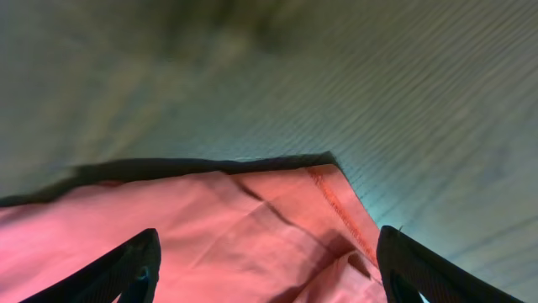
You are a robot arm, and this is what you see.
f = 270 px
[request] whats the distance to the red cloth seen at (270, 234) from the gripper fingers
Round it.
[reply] About 11 centimeters
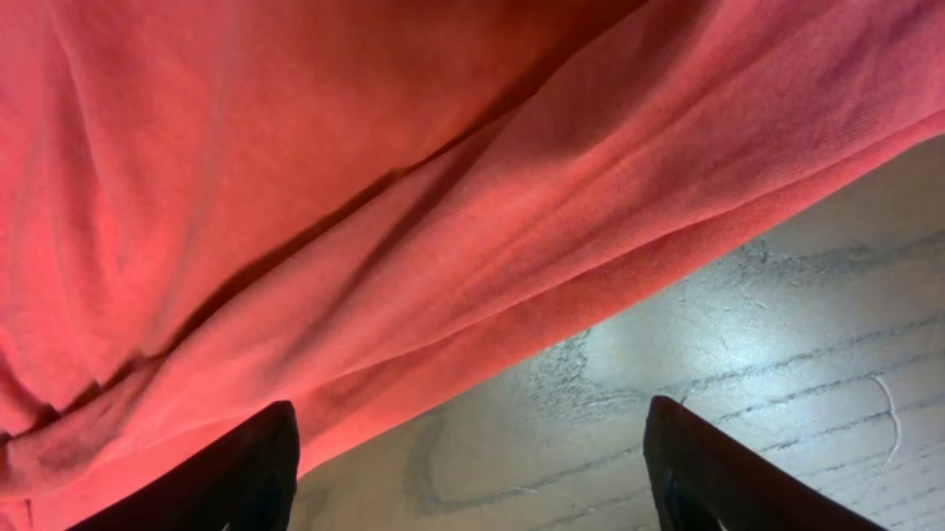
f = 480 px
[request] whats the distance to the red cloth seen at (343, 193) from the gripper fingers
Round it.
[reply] About 10 centimeters
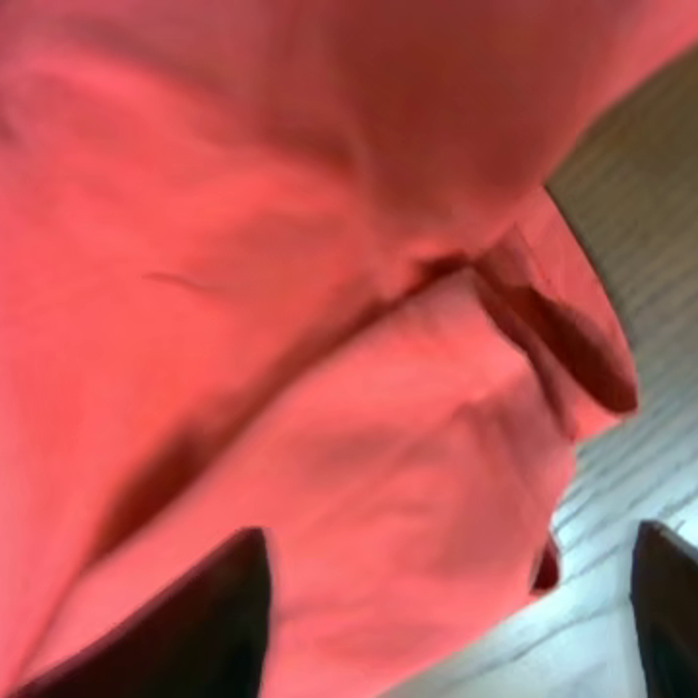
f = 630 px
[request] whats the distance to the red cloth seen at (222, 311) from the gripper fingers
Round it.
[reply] About 13 centimeters
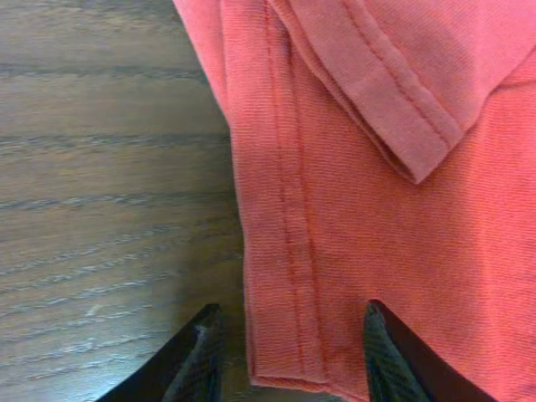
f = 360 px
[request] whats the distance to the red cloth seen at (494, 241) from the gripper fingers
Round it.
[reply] About 6 centimeters
